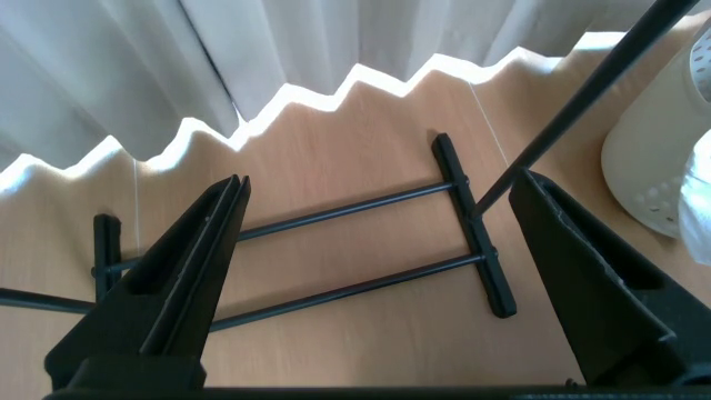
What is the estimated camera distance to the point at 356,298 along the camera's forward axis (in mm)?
716

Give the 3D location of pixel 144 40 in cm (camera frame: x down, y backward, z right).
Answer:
(-26.2, -60.3, -34.6)

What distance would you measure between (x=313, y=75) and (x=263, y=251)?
0.390m

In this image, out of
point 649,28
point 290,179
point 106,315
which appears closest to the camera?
point 106,315

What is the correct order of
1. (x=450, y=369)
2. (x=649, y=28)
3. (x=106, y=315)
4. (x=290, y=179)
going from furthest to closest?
(x=290, y=179) > (x=450, y=369) > (x=649, y=28) > (x=106, y=315)

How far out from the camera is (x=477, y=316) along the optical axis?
0.700 m

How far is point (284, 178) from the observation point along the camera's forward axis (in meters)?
0.821

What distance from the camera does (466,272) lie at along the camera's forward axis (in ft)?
2.400

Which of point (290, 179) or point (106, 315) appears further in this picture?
point (290, 179)

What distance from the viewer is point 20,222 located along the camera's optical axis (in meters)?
0.790

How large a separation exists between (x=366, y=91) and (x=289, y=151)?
0.810 feet

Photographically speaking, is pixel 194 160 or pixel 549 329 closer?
pixel 549 329

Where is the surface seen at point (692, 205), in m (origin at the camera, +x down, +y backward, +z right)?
(0.011, -0.531, 0.502)

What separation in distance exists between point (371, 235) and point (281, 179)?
23.9 centimetres

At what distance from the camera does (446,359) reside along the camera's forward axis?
0.672 m

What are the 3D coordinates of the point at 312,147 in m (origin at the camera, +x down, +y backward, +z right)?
(-0.119, -0.852, -0.093)

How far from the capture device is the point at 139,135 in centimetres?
76.0

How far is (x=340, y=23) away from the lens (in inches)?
27.55

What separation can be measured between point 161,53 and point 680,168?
90.5 centimetres

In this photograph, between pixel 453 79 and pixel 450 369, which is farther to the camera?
pixel 453 79

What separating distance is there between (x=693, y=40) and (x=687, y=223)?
0.286m

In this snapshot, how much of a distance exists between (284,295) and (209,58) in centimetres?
46.2

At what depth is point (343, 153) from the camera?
0.844m
